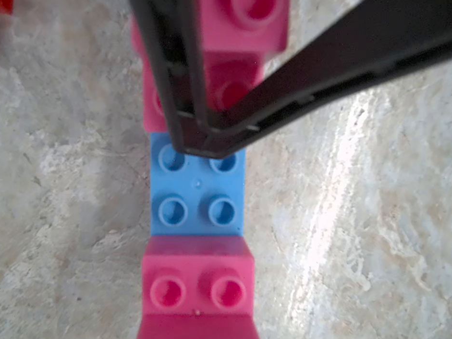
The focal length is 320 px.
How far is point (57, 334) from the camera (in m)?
0.15
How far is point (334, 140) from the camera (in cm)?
14.6
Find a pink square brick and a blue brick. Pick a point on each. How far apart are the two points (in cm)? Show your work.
Pink square brick: pixel (200, 274), depth ≈ 8.9 cm
Blue brick: pixel (196, 186), depth ≈ 10.4 cm
Gap across the image ≈ 2.2 cm
Depth gap = 10.4 − 8.9 = 1.5 cm
Distance = √(gap across the image² + depth gap²) = √(2.2² + 1.5²) = 2.7 cm
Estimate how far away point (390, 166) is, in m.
0.15
